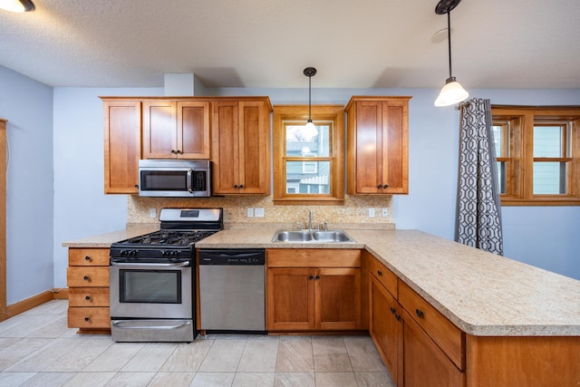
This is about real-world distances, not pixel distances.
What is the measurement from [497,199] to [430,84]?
1522 millimetres

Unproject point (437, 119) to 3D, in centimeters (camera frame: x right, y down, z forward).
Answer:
(181, -91, 282)

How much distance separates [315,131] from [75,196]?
310 centimetres

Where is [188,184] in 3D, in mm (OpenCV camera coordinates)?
(-1049, -93, 2367)

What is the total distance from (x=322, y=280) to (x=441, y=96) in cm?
177

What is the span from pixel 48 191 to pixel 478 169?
515 centimetres

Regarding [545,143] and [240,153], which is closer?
[240,153]

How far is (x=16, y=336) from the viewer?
7.07 ft

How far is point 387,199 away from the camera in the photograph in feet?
9.19

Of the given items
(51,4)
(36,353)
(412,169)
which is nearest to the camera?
(51,4)

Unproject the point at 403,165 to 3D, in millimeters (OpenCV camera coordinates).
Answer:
(1204, -297, 2436)

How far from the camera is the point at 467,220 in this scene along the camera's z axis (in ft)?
8.75

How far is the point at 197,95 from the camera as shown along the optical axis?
2564 mm

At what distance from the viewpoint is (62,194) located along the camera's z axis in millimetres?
2902

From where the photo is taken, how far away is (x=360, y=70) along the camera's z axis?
2.44 metres

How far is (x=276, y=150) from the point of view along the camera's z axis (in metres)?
2.79

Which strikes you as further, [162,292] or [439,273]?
[162,292]

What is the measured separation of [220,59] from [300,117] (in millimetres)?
1065

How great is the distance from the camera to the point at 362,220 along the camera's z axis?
2.79m

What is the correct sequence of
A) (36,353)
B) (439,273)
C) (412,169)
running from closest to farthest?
(439,273) < (36,353) < (412,169)

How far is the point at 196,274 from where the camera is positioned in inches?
82.8

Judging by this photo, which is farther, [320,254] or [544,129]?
[544,129]

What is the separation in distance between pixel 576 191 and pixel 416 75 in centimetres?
251
